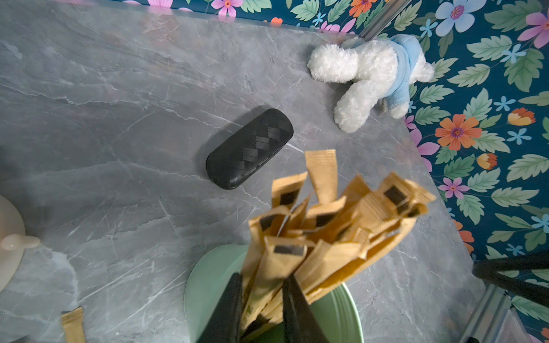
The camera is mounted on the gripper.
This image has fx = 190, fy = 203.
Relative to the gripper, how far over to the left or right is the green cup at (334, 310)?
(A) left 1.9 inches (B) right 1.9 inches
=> (B) right 1.9 inches
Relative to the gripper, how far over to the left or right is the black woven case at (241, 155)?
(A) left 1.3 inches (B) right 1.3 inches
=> (A) left 1.3 inches
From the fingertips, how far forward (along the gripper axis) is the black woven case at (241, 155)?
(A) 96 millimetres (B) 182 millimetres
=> (B) 182 millimetres
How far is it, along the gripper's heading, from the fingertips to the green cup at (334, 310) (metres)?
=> 0.018 metres
